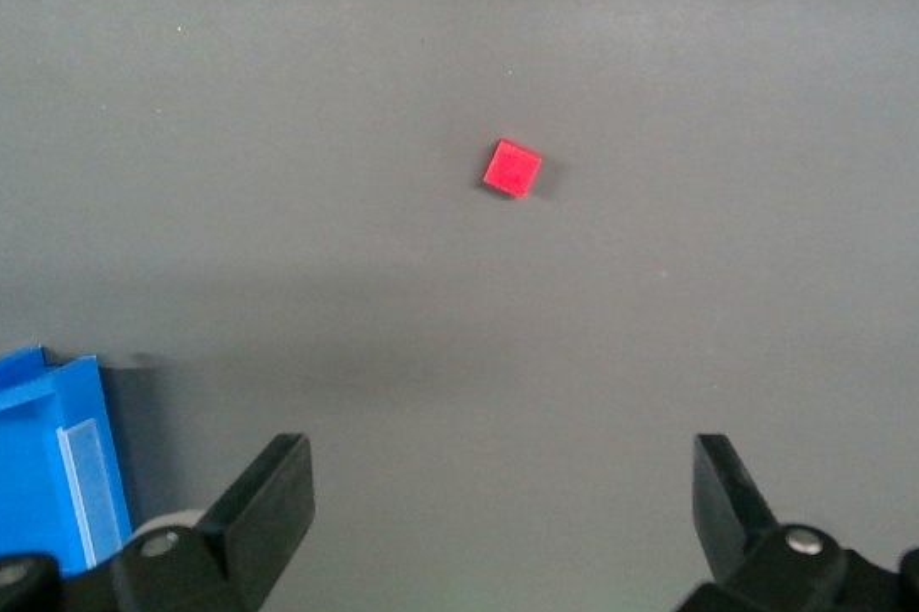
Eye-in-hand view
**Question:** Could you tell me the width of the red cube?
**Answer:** 0.039 meters.

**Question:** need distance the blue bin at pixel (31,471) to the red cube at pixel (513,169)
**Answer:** 0.503 meters.

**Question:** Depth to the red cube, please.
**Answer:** 0.534 meters.

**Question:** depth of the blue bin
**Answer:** 0.571 meters.

